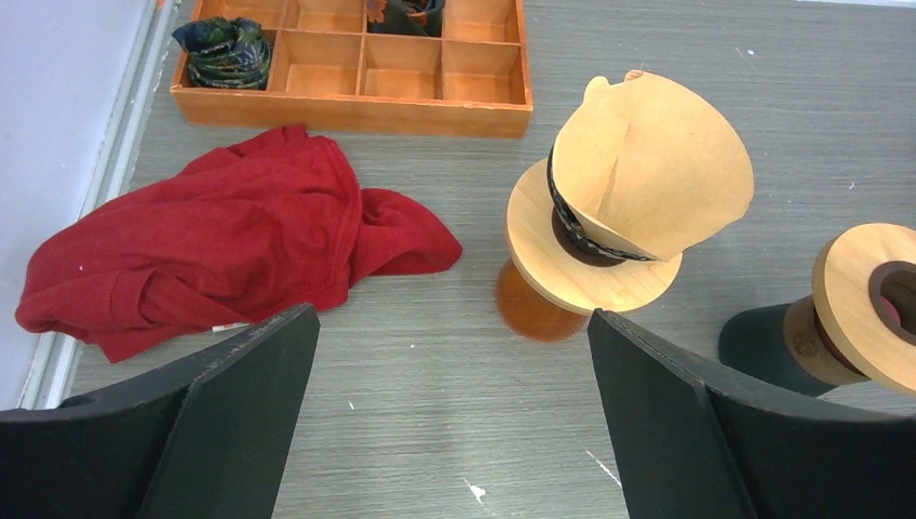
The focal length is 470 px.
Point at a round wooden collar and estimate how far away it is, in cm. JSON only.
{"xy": [580, 281], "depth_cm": 29.1}
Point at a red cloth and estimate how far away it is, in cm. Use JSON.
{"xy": [256, 235], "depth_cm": 38.1}
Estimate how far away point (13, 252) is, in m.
0.393
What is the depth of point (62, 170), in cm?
44.3
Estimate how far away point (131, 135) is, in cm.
48.4
